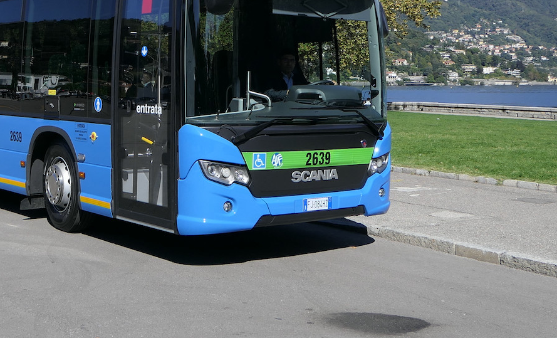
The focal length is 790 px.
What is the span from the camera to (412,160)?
53.0 feet

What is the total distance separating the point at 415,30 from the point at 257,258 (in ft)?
137

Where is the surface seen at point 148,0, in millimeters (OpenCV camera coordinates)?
(-1229, -1599, 7364)

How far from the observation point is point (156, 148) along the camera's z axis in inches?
289

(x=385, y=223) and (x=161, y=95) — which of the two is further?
(x=385, y=223)

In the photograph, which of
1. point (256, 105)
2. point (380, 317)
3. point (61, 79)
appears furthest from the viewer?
point (61, 79)

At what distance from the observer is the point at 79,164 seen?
27.7 ft

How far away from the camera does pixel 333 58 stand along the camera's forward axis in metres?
7.84

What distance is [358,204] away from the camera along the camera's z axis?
796 cm

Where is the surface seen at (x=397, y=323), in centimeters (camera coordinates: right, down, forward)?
(84, 110, 587)

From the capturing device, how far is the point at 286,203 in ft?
24.1

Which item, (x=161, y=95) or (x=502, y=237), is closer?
(x=161, y=95)

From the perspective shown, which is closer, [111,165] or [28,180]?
[111,165]

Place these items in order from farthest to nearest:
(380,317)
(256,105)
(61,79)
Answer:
(61,79) > (256,105) > (380,317)

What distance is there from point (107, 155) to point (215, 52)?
1.87m

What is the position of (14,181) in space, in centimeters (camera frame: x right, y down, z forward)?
(-332, 17, 965)

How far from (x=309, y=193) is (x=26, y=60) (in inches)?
163

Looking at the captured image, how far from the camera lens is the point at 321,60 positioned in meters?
7.72

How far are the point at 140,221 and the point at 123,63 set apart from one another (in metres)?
1.57

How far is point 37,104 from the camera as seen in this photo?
29.8ft

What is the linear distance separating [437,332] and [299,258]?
8.29 ft

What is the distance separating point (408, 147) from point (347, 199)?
11516 mm

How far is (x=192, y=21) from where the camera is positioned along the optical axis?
685 cm
